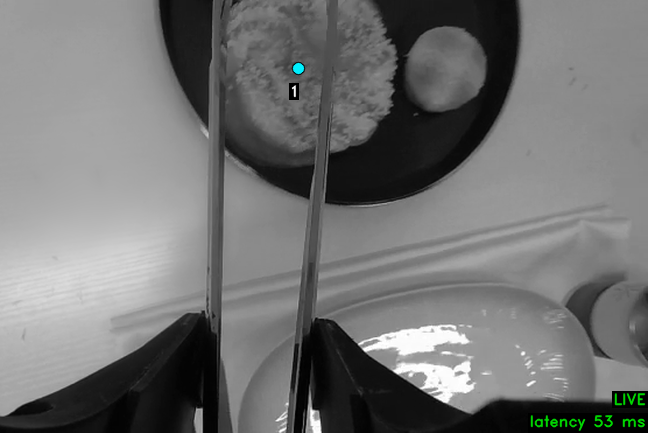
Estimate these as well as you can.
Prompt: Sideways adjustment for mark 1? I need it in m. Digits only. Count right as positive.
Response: 0.021

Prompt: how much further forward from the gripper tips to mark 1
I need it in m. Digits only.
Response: 0.237

